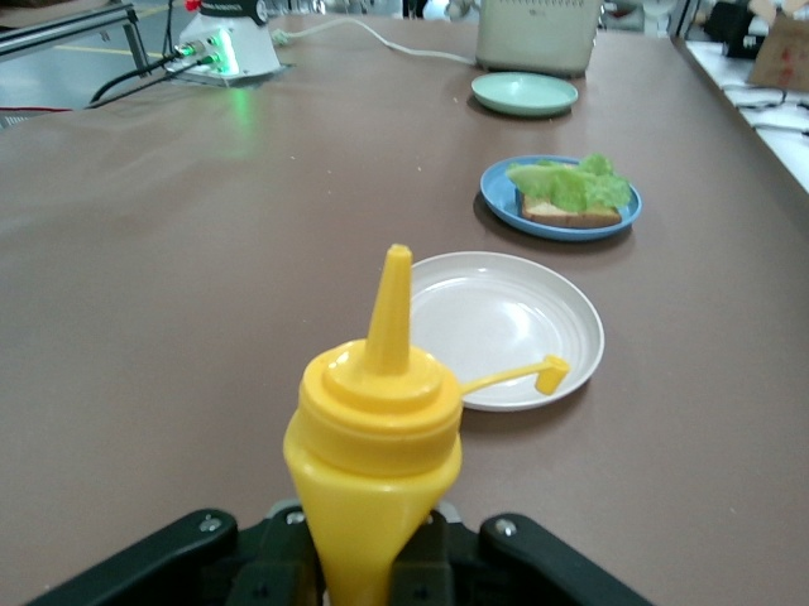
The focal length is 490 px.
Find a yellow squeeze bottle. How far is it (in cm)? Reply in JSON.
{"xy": [372, 441], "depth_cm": 9.8}
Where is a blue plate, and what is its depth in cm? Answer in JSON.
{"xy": [496, 186], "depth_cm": 63.2}
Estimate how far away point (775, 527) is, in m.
0.32
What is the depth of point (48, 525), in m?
0.31
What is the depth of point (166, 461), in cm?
34.6
